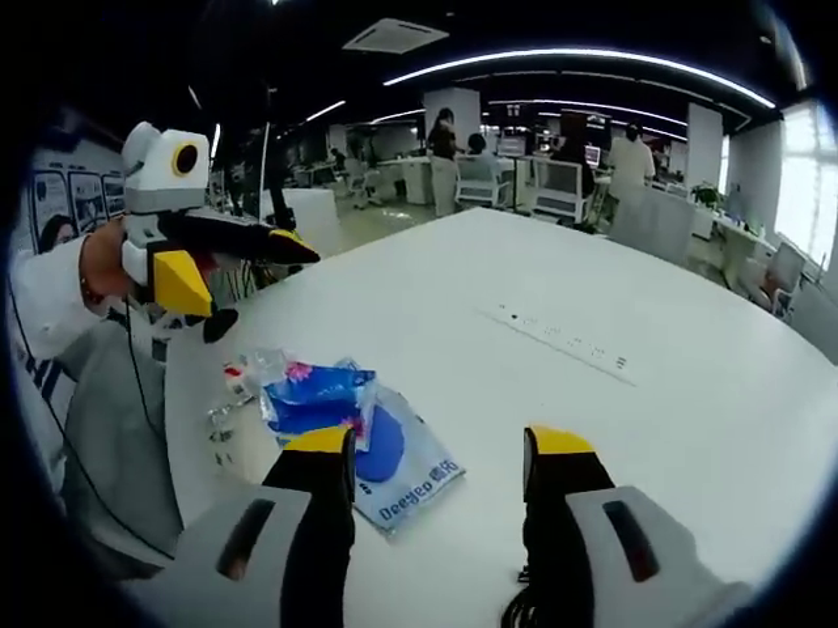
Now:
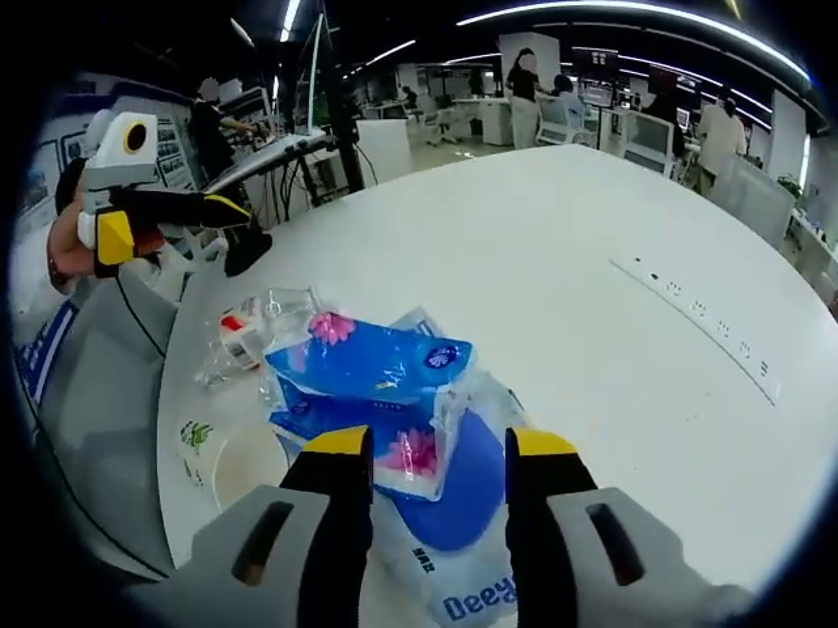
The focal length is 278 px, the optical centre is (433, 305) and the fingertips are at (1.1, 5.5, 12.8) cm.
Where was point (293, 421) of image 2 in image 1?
[281, 427]
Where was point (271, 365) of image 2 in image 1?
[268, 392]
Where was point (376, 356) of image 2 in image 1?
[326, 383]
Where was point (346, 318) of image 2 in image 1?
[306, 364]
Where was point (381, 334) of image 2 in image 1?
[328, 371]
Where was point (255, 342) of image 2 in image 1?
[250, 383]
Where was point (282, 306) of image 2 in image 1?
[265, 360]
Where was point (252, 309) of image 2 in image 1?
[246, 362]
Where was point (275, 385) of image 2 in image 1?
[269, 404]
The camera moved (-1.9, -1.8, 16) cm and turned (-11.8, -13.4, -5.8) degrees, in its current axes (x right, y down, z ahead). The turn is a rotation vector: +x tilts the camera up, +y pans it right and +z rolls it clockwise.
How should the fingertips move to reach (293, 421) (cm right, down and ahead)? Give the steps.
Same point in image 1: (281, 427)
Lens distortion: too large to triangulate
Depth by eye ≈ 16.4 cm
Right of the camera ≈ -9.7 cm
Down from the camera ≈ 8.1 cm
From the fingertips = (right, down, depth) − fingertips = (-9.7, 8.1, 16.4) − (1.1, 5.5, 12.8) = (-10.8, 2.6, 3.6) cm
Between the fingers? no
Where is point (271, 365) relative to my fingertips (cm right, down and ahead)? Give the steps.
Same point in image 1: (268, 392)
Lens distortion: too large to triangulate
Depth by eye ≈ 16.5 cm
Right of the camera ≈ -11.1 cm
Down from the camera ≈ 4.1 cm
From the fingertips = (right, down, depth) − fingertips = (-11.1, 4.1, 16.5) − (1.1, 5.5, 12.8) = (-12.2, -1.4, 3.7) cm
Between the fingers? no
